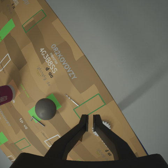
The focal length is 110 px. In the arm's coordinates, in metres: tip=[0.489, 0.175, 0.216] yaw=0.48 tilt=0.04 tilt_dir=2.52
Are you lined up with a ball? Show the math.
Ball: at (45, 109)
Spot straight below the gripper: (91, 96)
Gap right in the image ≈ -0.109 m
Gap up in the image ≈ -0.021 m
Image right, in the arm's axes = (cos(yaw), sin(yaw)) = (cos(0.48), sin(0.48)) = (0.887, 0.462)
Image up, in the arm's axes = (-sin(yaw), cos(yaw)) = (-0.462, 0.887)
Move = gap right × image right + gap up × image up = -0.109 × (0.887, 0.462) + (-0.021) × (-0.462, 0.887) = (-0.087, -0.069) m
Goal = tip + move = (0.489, 0.175) + (-0.087, -0.069) = (0.402, 0.106) m
Length of the move = √((-0.087)² + (-0.069)²) = 0.111 m
Lined up (within 0.02 m)? 0.111 ≥ 0.02, so no
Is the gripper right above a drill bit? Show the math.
Drill bit: at (72, 100)
Spot straight below the gripper: (91, 96)
Gap right in the image ≈ -0.051 m
Gap up in the image ≈ -0.012 m
Image right, in the arm's axes = (cos(yaw), sin(yaw)) = (cos(0.48), sin(0.48)) = (0.887, 0.462)
Image up, in the arm's axes = (-sin(yaw), cos(yaw)) = (-0.462, 0.887)
Move = gap right × image right + gap up × image up = -0.051 × (0.887, 0.462) + (-0.012) × (-0.462, 0.887) = (-0.040, -0.034) m
Goal = tip + move = (0.489, 0.175) + (-0.040, -0.034) = (0.449, 0.141) m
Length of the move = √((-0.040)² + (-0.034)²) = 0.052 m
Lined up (within 0.02 m)? 0.052 ≥ 0.02, so no
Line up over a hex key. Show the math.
Hex key: at (37, 120)
Spot straight below the gripper: (91, 96)
Gap right in the image ≈ -0.169 m
Gap up in the image ≈ -0.081 m
Image right, in the arm's axes = (cos(yaw), sin(yaw)) = (cos(0.48), sin(0.48)) = (0.887, 0.462)
Image up, in the arm's axes = (-sin(yaw), cos(yaw)) = (-0.462, 0.887)
Move = gap right × image right + gap up × image up = -0.169 × (0.887, 0.462) + (-0.081) × (-0.462, 0.887) = (-0.112, -0.150) m
Goal = tip + move = (0.489, 0.175) + (-0.112, -0.150) = (0.377, 0.025) m
Length of the move = √((-0.112)² + (-0.150)²) = 0.187 m
Already lined up (within 0.02 m)? 0.187 ≥ 0.02, so no
